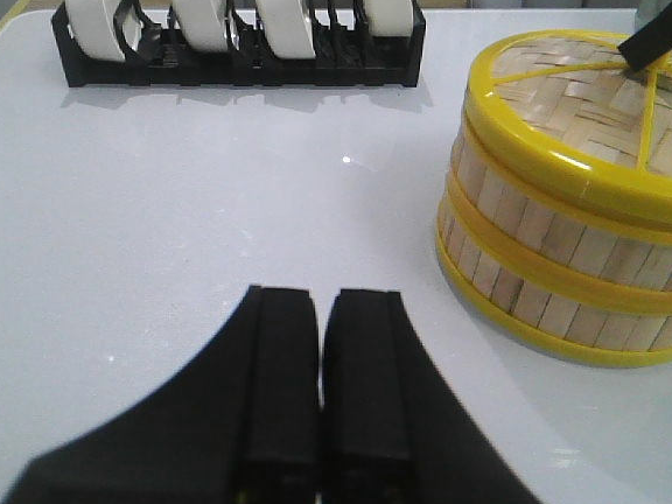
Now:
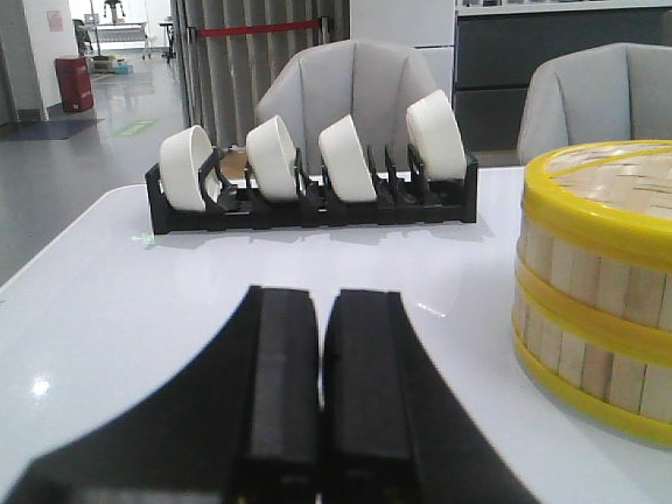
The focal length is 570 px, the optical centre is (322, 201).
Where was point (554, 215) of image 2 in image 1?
[491, 147]
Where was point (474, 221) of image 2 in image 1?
[415, 85]
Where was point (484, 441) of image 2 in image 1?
on the gripper
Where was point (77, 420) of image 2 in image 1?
[4, 325]
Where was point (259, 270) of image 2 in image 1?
[190, 137]
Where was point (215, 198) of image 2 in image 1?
[135, 46]
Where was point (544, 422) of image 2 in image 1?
[453, 327]
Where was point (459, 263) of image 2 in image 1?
[394, 138]
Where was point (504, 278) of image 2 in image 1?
[437, 160]
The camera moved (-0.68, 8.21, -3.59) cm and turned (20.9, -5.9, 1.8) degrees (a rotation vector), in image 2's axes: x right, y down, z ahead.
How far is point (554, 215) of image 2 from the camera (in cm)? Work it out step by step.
Same point in image 1: (491, 147)
Lens distortion: small
Without the rotation = (491, 147) rotated by (-20.9, 5.9, -1.8) degrees = (566, 354)
Shift in y = 354 − 215 = 139 px
Pixels from centre = 354 − 201 = 153 px
Depth = (focal length × move down − pixels from centre × move ahead) ÷ shift = (570 × 8.21 − 153 × (-3.59)) ÷ 139 = (4679.7 − (-549.27)) ÷ 139 = 5228.97 ÷ 139 = 37.6 cm
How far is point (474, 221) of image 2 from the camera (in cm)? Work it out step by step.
Same point in image 1: (415, 85)
Lens distortion: small
Without the rotation = (415, 85) rotated by (-20.9, 5.9, -1.8) degrees = (476, 291)
Shift in y = 291 − 221 = 70 px
Pixels from centre = 291 − 201 = 90 px
Depth = (focal length × move down − pixels from centre × move ahead) ÷ shift = (570 × 8.21 − 90 × (-3.59)) ÷ 70 = (4679.7 − (-323.1)) ÷ 70 = 5002.8 ÷ 70 = 71.5 cm
